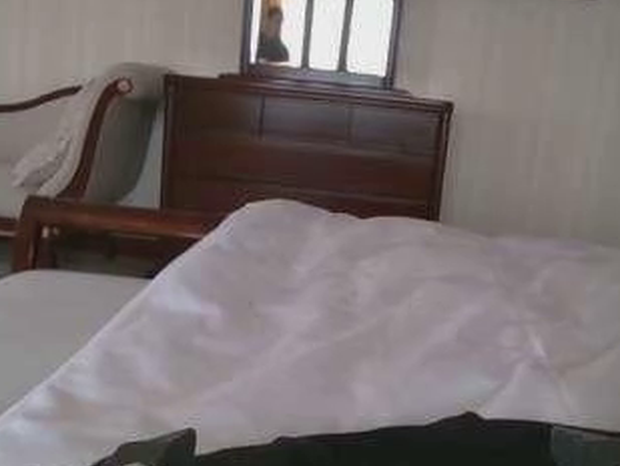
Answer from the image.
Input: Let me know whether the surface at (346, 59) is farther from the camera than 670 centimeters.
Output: no
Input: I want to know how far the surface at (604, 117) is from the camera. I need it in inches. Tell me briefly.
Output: From the viewpoint of this photo, the surface at (604, 117) is 142.4 inches away.
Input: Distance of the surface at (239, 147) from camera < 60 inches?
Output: no
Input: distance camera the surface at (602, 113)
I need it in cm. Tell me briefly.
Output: Relative to the camera, the surface at (602, 113) sits at a depth of 361.4 centimeters.
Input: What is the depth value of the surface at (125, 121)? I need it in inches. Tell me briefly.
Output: The distance from the camera to the surface at (125, 121) is 124.7 inches.
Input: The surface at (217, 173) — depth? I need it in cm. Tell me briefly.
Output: The surface at (217, 173) has a depth from the camera of 328.3 centimeters.
